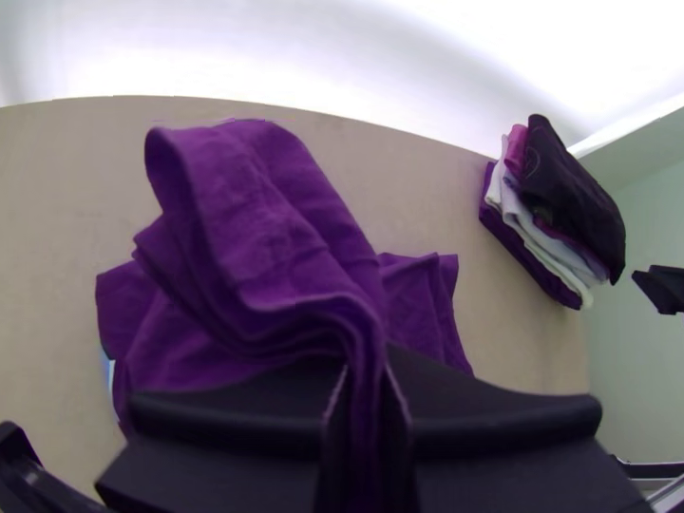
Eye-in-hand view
Question: depth of the spot at pixel (x=97, y=134)
Measure in inches. Answer in JSON.
Answer: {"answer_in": 9.7}

Question: Can you tell me whether the spot at pixel (x=540, y=280) or the spot at pixel (x=198, y=431) is closer to the camera? Answer in JSON.
Answer: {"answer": "spot at pixel (x=198, y=431)"}

Question: How far off is the spot at pixel (x=368, y=217) from whoever took this picture, in inches? Answer in JSON.
Answer: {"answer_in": 15.2}

Question: Under 40 in from the camera, the spot at pixel (x=598, y=308)? Answer in JSON.
Answer: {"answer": false}

Question: Given 6.5 in, is the spot at pixel (x=546, y=179) nearer the camera than that? Answer in JSON.
Answer: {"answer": false}

Question: Estimate how far from the lens the spot at pixel (x=301, y=137) is. Measure in inches. Answer in JSON.
Answer: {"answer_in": 14.6}

